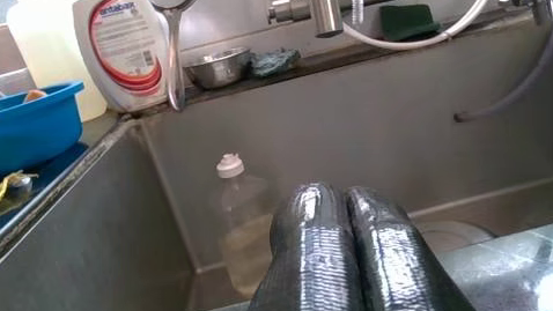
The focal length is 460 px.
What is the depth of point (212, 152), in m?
0.567
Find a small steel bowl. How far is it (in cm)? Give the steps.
Position in the image: (216, 71)
Edge pixels: (190, 77), (250, 61)
Apparent size = √((250 − 190)² + (77 − 61)²) = 62 px
Actual size ≈ 7.3 cm
Distance = focal length × actual size / apparent size = 460 × 7.3 / 62 = 54.2 cm
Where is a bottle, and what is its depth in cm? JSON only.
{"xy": [39, 22], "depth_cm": 51.8}
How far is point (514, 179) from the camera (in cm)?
61.9
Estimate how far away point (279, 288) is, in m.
0.064
